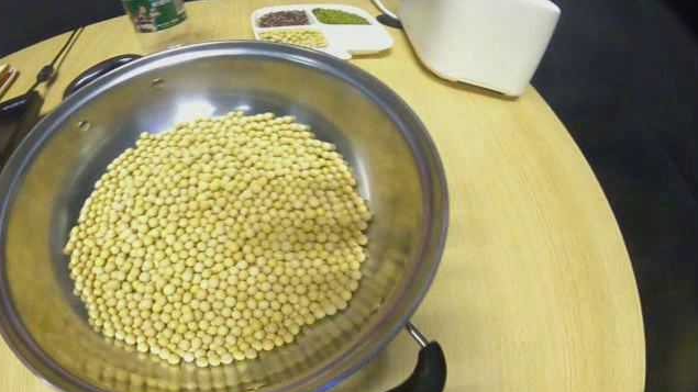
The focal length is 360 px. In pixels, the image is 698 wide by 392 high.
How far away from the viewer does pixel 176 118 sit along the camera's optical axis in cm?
22.2

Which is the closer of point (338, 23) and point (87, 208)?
point (87, 208)

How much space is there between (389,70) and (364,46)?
0.133 ft

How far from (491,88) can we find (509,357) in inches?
11.01

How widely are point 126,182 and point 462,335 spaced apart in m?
0.24

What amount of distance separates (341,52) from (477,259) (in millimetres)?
250

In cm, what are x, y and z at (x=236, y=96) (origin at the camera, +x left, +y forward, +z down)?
(7.3, 23.0, -8.2)

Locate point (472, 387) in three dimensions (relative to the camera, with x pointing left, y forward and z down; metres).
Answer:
(-0.082, 0.170, 0.117)

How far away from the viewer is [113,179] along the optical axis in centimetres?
19.1

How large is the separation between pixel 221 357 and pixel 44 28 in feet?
2.50

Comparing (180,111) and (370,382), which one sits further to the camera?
(180,111)

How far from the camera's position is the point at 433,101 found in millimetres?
321

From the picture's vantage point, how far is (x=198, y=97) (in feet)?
0.73

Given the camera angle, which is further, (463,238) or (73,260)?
(463,238)

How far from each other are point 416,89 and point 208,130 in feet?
0.68

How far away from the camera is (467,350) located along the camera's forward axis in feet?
0.60

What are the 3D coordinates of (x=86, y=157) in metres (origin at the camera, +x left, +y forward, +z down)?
(0.171, 0.187, -0.039)

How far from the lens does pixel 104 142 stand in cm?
19.7

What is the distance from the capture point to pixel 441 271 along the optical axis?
0.21 meters

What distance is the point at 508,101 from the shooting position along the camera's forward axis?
34.9cm

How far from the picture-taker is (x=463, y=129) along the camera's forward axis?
0.30 meters
